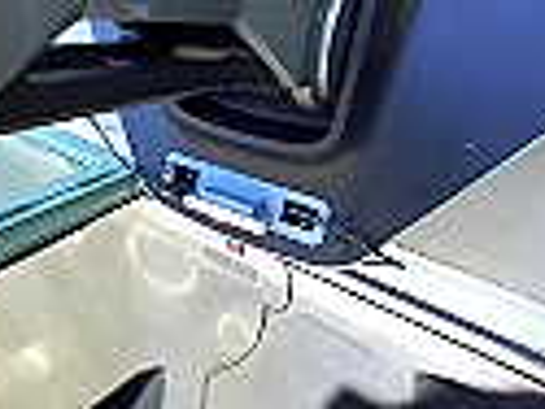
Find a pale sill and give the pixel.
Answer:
(481, 315)

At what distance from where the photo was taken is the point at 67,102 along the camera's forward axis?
0.553 ft

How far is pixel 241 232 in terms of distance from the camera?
1.625 ft

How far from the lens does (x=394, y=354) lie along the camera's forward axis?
81.5cm

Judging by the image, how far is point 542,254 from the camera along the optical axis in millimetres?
628

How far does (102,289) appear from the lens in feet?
4.127

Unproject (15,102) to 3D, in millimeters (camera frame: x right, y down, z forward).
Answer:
(-102, -41, 147)

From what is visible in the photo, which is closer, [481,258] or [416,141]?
[416,141]

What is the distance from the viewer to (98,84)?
0.184m

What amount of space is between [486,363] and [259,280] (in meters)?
0.497

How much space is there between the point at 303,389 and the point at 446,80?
0.803 metres

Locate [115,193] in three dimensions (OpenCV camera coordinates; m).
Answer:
(-0.449, -0.031, 1.089)

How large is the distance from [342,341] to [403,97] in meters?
0.668

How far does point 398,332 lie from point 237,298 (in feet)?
1.354

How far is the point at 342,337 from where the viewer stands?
0.901 m

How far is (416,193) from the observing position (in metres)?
0.391

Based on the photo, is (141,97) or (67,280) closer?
(141,97)

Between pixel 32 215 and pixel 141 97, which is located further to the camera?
pixel 32 215
